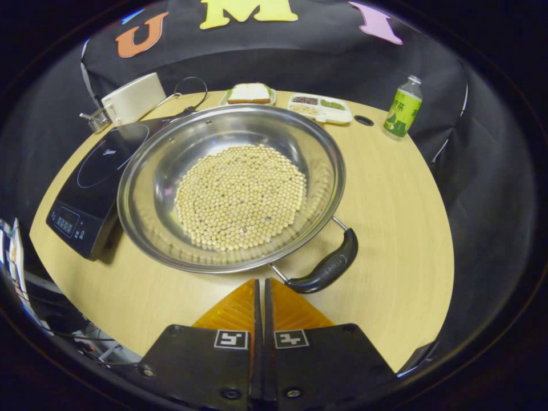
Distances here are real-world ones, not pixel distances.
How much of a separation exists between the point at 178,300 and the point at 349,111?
1.854 ft

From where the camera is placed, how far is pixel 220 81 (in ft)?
1.798

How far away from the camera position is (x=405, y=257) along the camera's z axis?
0.204 m

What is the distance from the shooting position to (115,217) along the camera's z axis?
19.2 cm

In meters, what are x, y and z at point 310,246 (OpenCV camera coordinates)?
(0.046, 0.057, 0.216)

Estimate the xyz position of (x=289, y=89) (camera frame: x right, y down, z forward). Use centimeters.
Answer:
(6.9, -50.3, 57.2)

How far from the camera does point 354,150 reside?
0.325 m

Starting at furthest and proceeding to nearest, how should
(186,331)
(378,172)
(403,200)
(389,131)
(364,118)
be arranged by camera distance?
1. (364,118)
2. (389,131)
3. (378,172)
4. (403,200)
5. (186,331)

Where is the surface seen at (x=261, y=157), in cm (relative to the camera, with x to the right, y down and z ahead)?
(-1.6, -7.7, 25.0)

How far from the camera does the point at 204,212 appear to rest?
210 mm

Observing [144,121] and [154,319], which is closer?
[154,319]

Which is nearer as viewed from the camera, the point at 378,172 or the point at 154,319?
the point at 154,319

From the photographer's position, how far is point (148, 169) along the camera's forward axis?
20.1cm

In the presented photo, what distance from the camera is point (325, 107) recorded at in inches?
15.63

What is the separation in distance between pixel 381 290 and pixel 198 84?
0.894 m

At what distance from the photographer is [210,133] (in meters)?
0.249

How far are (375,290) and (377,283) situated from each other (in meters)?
0.010

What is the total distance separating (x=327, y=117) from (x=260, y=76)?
0.391 metres

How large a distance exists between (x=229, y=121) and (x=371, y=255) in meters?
0.295

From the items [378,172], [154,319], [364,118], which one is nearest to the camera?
[154,319]

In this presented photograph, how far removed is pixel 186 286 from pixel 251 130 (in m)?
0.260

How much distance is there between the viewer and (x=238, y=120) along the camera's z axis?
247 millimetres
